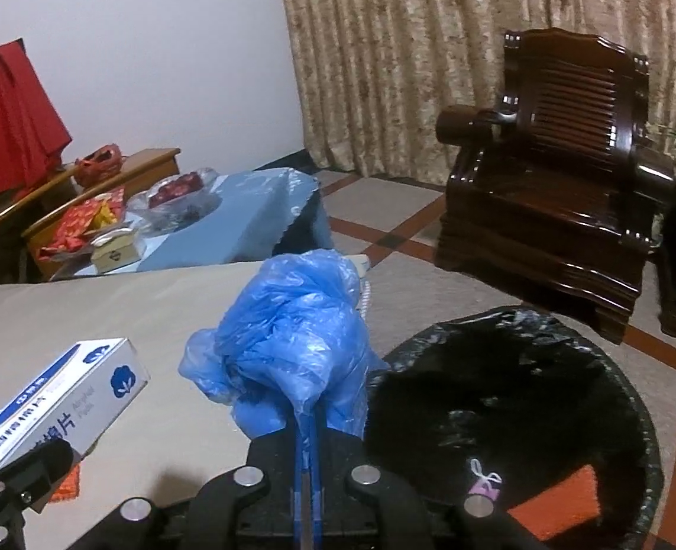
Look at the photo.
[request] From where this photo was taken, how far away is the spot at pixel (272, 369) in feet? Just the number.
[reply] 0.4
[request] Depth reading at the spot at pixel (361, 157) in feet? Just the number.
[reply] 8.0
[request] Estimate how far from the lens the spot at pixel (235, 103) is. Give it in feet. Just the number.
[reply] 7.1
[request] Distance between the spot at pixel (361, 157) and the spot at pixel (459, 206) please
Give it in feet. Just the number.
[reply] 4.4
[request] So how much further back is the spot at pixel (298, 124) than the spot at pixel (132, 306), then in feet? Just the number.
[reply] 6.7
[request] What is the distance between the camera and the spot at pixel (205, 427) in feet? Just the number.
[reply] 1.2
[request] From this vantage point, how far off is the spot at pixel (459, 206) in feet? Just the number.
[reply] 4.2
